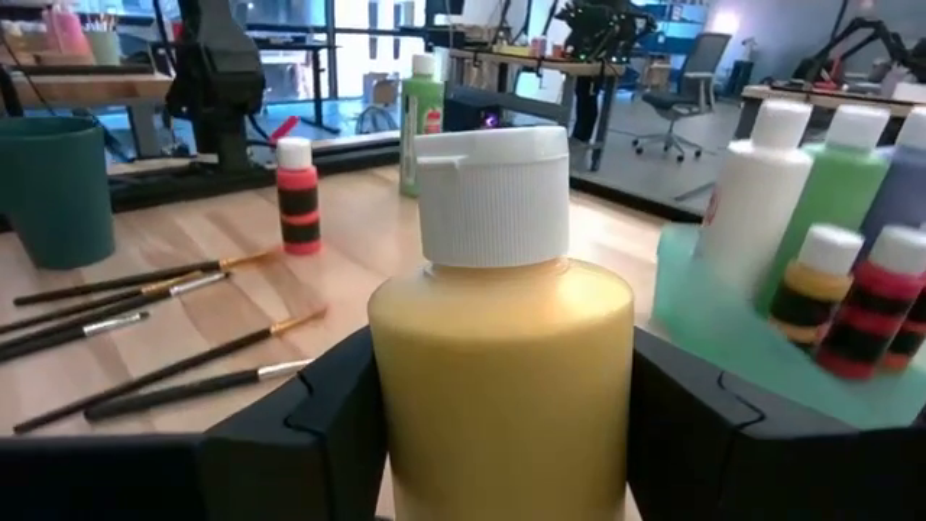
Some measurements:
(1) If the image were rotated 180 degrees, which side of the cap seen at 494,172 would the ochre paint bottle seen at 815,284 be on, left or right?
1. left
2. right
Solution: 1. left
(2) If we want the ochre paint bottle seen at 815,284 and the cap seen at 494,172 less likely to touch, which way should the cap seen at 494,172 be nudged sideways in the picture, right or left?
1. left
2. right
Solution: 1. left
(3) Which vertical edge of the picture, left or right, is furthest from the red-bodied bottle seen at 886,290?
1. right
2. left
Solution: 2. left
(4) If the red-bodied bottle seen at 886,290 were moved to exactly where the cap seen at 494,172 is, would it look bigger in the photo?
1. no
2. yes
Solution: 2. yes
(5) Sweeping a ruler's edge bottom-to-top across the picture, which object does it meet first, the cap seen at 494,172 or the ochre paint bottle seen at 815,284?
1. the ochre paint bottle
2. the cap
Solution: 1. the ochre paint bottle
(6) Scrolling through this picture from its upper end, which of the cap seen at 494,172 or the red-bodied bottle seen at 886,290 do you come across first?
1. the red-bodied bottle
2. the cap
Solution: 2. the cap
